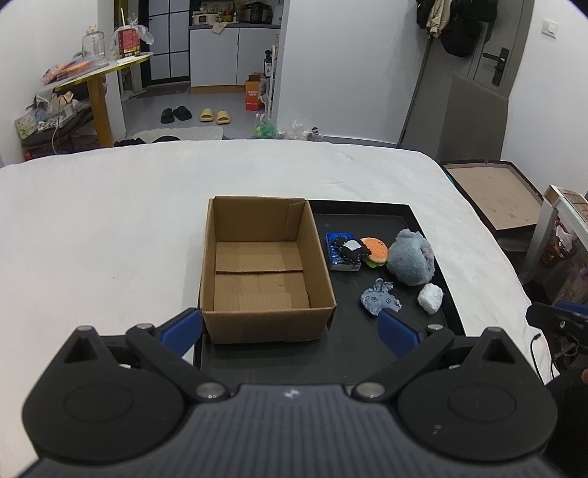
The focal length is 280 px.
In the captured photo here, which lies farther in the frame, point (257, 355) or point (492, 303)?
point (492, 303)

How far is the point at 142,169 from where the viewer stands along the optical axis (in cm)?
62.4

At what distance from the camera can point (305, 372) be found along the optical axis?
333 mm

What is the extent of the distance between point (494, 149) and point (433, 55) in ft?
2.81

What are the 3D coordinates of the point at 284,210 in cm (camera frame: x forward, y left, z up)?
(42.1, 0.9, 5.4)

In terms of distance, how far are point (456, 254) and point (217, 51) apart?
106.66 inches

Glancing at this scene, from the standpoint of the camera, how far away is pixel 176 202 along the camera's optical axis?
0.55m

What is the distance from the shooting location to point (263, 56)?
2217 millimetres

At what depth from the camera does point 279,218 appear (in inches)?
17.00

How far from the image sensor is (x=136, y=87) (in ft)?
8.05

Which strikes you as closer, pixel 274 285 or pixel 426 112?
pixel 274 285

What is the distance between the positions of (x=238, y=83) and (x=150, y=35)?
1813mm

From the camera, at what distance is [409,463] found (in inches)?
1.36

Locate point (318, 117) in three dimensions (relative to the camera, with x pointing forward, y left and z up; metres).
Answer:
(1.648, -0.185, 0.831)

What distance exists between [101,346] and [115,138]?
78.34 inches

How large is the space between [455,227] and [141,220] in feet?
2.33

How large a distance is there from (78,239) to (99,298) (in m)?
0.17

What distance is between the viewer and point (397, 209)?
1.858ft

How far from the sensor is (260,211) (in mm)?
415

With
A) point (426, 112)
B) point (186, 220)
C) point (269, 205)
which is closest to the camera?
point (269, 205)

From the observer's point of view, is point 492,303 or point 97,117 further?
point 97,117

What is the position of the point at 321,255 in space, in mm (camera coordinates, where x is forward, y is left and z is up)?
(360, -42, -14)

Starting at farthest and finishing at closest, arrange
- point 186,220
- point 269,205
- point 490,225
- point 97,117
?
point 97,117
point 490,225
point 186,220
point 269,205
